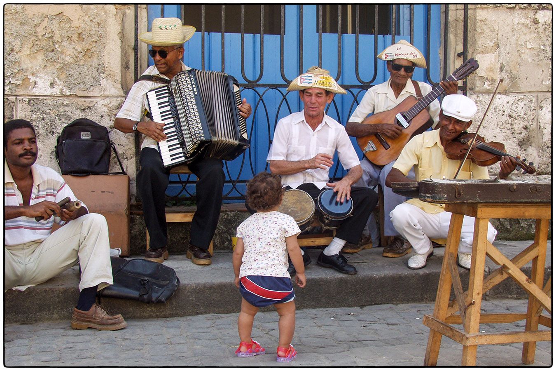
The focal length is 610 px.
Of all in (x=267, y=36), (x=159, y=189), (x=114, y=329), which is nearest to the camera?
(x=114, y=329)

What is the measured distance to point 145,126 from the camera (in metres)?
4.36

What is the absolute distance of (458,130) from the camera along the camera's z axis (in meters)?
4.14

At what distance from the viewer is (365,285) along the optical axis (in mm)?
4215

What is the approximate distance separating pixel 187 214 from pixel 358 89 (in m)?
1.99

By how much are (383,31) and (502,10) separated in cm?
104

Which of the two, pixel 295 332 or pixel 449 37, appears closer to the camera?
pixel 295 332

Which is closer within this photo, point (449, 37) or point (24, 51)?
point (24, 51)

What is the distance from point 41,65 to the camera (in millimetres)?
4684

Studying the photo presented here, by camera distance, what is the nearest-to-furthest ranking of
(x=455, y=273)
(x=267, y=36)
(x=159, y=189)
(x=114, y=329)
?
(x=455, y=273)
(x=114, y=329)
(x=159, y=189)
(x=267, y=36)

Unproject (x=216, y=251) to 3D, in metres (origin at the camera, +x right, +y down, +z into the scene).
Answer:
(-0.50, 0.53, 4.93)

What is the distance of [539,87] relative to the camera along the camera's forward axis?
543 centimetres

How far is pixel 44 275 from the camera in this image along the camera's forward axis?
3.73 m

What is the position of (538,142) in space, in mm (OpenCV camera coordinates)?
(2309, -385, 5441)

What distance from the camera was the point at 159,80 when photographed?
4.55 metres

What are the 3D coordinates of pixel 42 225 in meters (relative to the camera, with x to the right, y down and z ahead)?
(-1.43, 0.24, 3.73)

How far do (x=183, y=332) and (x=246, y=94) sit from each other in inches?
94.2

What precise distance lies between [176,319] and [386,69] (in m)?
3.05

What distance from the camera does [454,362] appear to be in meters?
3.12

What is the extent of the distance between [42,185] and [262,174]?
1.44m

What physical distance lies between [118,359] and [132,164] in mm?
2086

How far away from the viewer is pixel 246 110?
4.50 metres

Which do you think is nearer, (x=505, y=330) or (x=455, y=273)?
(x=455, y=273)
